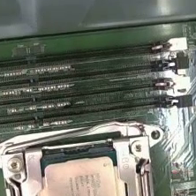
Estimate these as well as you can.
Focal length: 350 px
The point at (x=164, y=95) is less than 0.1 metres from camera, true?
=> no
What distance is the cpu cover seen at (x=137, y=185) from the camera at? In meters, please. A rough figure will do.
=> 0.20 metres
Guess how far the point at (x=35, y=167) is from the lens. In meters, please. A rough figure will do.
=> 0.19 metres
